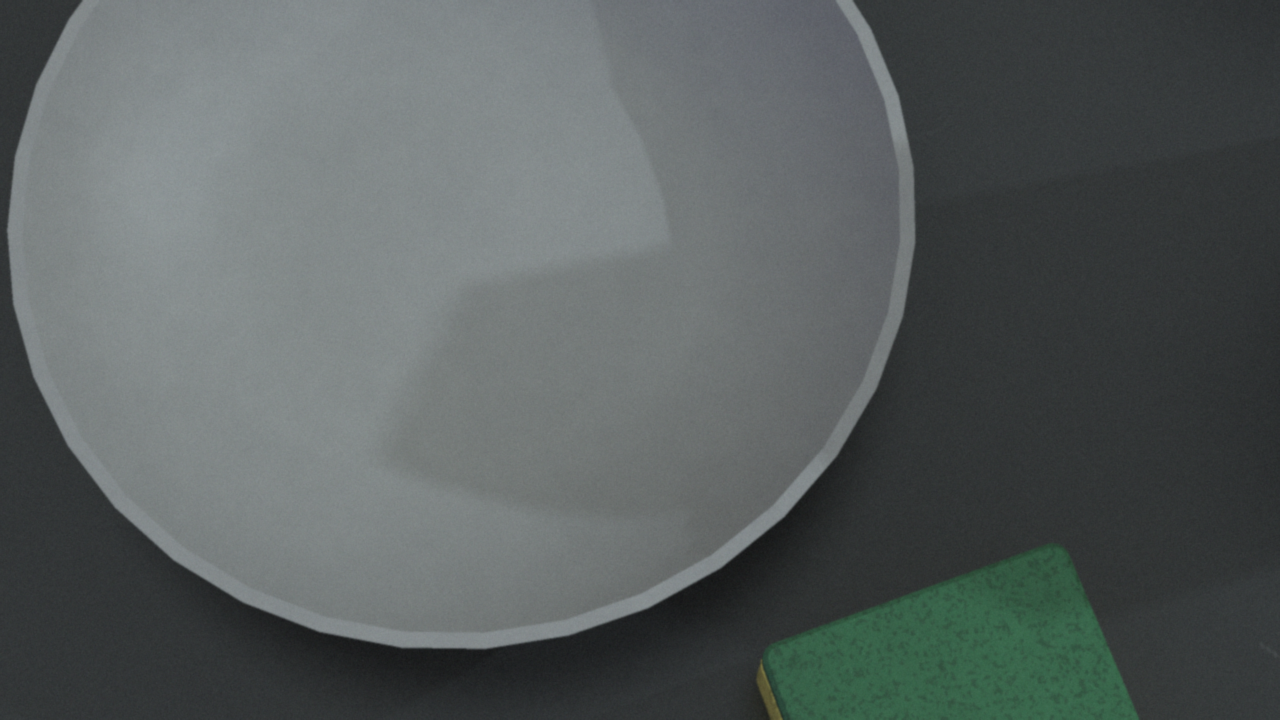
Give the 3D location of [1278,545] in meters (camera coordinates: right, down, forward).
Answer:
(0.134, 0.039, 0.466)

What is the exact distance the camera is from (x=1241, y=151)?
0.492 meters

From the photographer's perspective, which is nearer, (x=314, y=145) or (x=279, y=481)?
(x=279, y=481)

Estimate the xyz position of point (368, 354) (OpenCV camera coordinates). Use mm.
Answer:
(-58, -1, 474)

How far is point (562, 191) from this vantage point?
0.485 m

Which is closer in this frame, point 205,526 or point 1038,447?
point 205,526

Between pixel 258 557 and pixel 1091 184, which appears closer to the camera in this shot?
pixel 258 557

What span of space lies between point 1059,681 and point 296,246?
185 mm

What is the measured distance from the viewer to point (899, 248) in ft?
1.455

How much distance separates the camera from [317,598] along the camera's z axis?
0.431 m

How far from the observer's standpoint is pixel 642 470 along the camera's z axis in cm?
46.1

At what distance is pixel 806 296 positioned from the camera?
464 millimetres

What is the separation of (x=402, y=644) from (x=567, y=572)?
0.039 meters

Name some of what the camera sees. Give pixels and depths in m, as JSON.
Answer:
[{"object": "bowl", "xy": [460, 291], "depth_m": 0.479}]

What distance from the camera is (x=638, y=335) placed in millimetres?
475

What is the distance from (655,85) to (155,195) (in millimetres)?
111

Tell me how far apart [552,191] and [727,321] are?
4.9 centimetres

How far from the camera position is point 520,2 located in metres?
0.493
